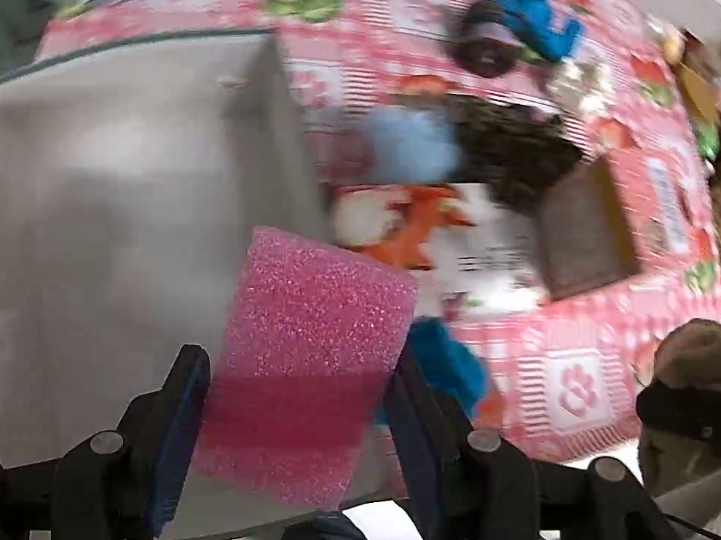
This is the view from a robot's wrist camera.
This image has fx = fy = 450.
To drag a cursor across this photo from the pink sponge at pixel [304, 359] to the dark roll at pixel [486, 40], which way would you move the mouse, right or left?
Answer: right
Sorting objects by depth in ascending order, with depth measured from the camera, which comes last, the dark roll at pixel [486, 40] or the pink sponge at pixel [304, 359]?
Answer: the dark roll
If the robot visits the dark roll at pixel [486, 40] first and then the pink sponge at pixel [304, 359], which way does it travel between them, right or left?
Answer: left
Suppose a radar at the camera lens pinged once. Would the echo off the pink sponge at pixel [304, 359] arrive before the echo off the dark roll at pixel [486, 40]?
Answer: yes
